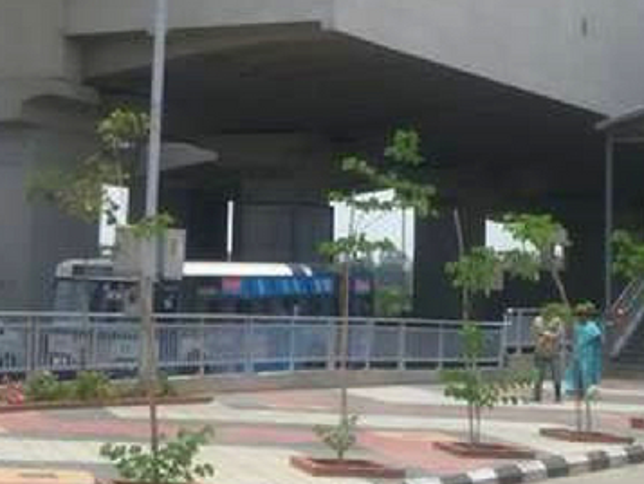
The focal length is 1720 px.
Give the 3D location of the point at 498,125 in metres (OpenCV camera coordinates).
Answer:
(5.64, -3.73, 54.83)

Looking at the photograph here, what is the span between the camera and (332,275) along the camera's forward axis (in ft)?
151

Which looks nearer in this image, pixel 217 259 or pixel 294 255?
pixel 294 255

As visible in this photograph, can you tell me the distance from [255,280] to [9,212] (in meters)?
6.55

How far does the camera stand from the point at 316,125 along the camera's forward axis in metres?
55.4

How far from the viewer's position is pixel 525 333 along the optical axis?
4073cm

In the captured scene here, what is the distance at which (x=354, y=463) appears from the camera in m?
17.6

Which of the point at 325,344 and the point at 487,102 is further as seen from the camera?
the point at 487,102

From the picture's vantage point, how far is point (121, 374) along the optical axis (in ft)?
87.1

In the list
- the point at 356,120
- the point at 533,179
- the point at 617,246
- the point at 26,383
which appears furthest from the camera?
the point at 533,179

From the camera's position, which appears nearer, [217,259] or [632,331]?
[632,331]

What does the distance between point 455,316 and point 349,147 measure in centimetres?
1037

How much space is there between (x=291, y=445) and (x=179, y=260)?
9.60 m

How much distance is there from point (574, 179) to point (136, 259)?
47.3 meters

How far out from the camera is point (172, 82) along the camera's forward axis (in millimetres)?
46562

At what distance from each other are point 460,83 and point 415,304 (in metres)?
18.4

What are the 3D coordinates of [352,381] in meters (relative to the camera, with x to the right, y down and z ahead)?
(0.60, 2.73, 33.98)

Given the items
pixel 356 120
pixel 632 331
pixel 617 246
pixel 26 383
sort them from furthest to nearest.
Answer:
pixel 356 120 > pixel 632 331 > pixel 617 246 > pixel 26 383

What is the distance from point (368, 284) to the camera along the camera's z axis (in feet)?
124

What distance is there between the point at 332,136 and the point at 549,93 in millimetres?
10069

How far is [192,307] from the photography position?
4308 cm

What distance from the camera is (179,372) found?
1122 inches

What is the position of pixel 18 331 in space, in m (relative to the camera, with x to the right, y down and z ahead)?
(-4.26, 1.25, 24.11)
